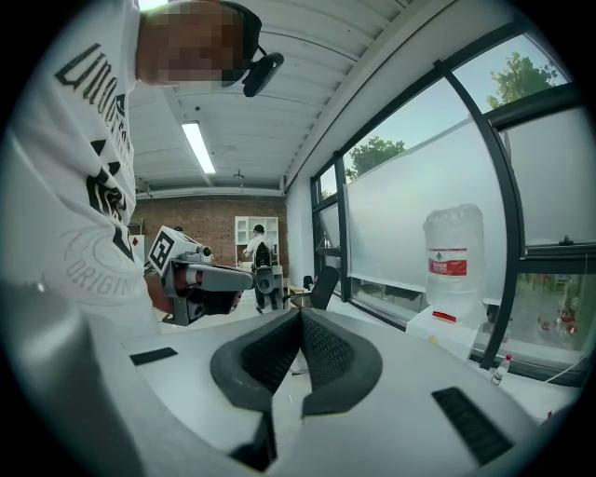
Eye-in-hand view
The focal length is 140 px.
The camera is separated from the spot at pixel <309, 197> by 2.8 m.
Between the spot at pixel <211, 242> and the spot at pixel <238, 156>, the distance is 2.0 m.
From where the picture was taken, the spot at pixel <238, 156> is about 2.3 m away.
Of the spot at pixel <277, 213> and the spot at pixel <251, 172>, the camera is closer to the spot at pixel <251, 172>.
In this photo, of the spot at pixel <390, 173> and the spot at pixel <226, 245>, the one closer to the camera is the spot at pixel <390, 173>.
